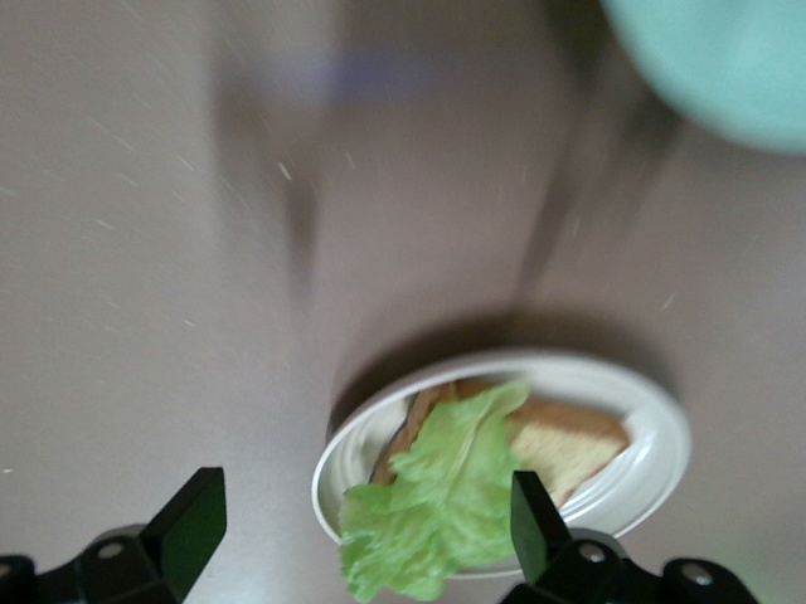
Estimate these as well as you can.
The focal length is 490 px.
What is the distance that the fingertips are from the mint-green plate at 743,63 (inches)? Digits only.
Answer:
6.9
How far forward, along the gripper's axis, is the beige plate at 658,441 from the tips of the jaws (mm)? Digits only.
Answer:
89
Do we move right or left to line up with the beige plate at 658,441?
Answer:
right
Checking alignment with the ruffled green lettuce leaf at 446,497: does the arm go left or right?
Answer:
right
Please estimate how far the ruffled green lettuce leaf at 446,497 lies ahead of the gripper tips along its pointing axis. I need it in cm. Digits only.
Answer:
8.2
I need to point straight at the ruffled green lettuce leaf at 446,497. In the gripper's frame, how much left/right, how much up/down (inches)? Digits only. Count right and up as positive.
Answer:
[1.3, -2.0]
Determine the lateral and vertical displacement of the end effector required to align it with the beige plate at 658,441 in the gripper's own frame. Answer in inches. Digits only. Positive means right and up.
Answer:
[5.7, -0.9]
